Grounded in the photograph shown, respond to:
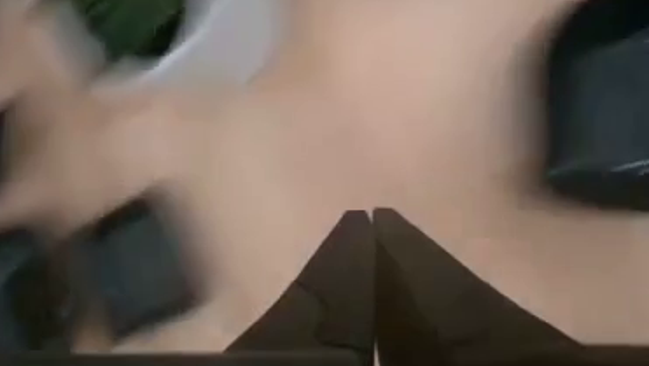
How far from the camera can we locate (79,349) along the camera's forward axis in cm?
30.1

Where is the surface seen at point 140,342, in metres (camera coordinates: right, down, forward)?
(-0.096, 0.083, 0.303)

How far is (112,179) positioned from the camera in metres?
0.300

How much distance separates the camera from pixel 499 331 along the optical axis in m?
0.064

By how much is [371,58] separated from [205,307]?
5.80 inches

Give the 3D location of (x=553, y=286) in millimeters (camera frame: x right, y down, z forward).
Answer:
(95, 42, 240)

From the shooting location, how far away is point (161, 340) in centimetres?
29.9

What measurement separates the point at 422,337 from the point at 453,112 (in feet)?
0.609

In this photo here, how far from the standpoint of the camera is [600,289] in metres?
0.235

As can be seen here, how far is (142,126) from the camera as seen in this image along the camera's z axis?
0.957 feet

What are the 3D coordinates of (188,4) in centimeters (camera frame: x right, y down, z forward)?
(-4.8, -6.3, 19.6)

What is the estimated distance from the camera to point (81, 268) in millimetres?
299

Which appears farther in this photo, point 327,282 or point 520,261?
point 520,261

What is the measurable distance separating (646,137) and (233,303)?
0.195m

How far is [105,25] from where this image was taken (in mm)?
203

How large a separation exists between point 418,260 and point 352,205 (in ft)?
0.589

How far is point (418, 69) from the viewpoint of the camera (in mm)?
248

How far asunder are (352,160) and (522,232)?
0.079 meters

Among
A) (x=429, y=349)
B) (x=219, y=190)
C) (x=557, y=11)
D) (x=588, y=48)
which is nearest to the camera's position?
(x=429, y=349)

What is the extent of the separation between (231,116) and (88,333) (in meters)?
0.136

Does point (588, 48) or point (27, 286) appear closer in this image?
point (588, 48)

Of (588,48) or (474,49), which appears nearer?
(588,48)

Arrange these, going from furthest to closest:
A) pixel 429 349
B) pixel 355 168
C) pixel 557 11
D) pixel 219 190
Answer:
1. pixel 219 190
2. pixel 355 168
3. pixel 557 11
4. pixel 429 349
